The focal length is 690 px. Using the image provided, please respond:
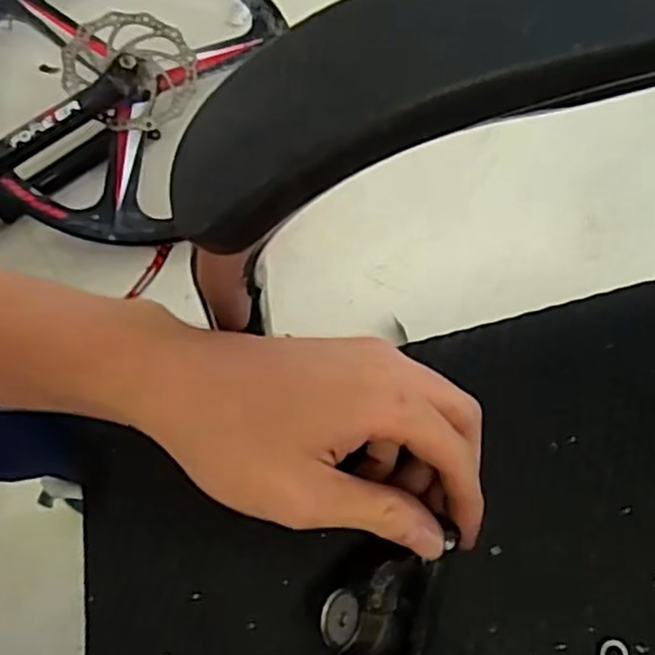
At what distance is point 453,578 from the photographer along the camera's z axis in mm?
312

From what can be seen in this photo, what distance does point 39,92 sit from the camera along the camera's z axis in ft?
3.42

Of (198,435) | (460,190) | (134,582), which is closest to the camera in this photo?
(198,435)

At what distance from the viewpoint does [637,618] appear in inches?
11.68

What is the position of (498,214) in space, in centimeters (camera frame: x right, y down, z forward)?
(21.9, -14.3, 83.8)

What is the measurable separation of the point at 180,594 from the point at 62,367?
0.13 metres

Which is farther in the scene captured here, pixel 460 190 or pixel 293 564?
pixel 460 190

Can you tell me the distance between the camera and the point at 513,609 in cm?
30.6

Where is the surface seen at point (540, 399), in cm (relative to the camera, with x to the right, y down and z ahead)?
(10.7, 3.6, 33.1)

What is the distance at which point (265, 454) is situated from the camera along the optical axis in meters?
0.25

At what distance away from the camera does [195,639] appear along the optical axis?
31.6 cm

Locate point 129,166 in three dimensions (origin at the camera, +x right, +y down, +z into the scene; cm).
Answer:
(-23.3, -19.9, 88.3)

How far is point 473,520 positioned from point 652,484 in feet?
0.34

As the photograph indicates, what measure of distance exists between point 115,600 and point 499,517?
176 mm

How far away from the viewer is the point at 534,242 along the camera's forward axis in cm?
84.3

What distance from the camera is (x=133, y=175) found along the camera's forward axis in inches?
35.03

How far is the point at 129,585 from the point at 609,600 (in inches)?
8.51

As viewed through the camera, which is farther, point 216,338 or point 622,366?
point 622,366

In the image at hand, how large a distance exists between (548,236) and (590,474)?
0.57 m

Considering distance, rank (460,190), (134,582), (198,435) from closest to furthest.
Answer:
(198,435), (134,582), (460,190)

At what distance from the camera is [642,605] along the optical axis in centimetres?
29.8

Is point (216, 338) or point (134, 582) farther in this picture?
point (134, 582)

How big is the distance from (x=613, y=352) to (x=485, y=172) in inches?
20.78
